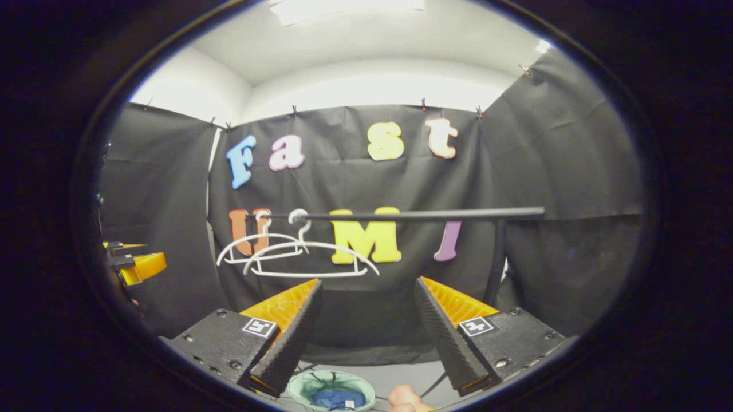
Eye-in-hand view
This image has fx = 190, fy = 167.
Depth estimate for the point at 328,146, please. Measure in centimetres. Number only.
93.5

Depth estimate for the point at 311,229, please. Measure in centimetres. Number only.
90.1

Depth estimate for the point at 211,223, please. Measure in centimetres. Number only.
86.6

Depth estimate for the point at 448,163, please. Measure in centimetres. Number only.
94.6

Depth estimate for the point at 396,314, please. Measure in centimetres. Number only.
93.4

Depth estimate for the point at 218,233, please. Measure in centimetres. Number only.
87.1

